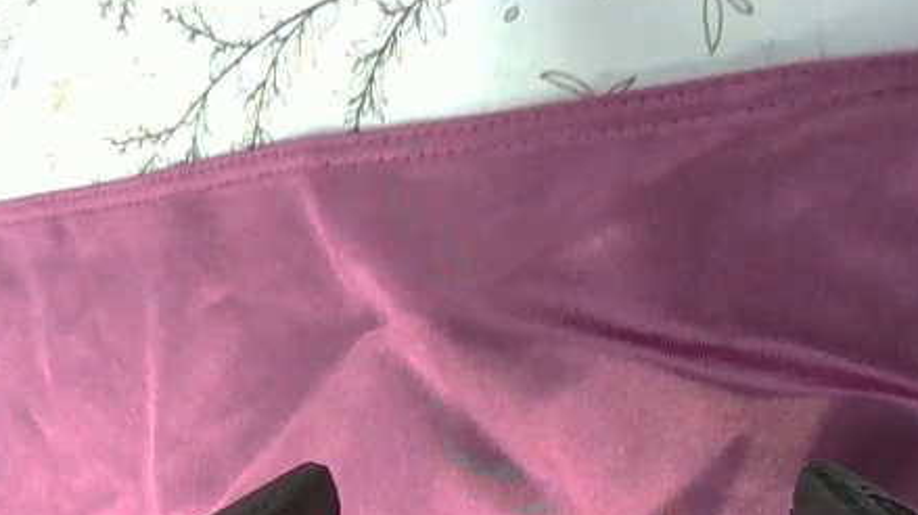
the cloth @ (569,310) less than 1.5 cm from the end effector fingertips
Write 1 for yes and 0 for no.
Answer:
0
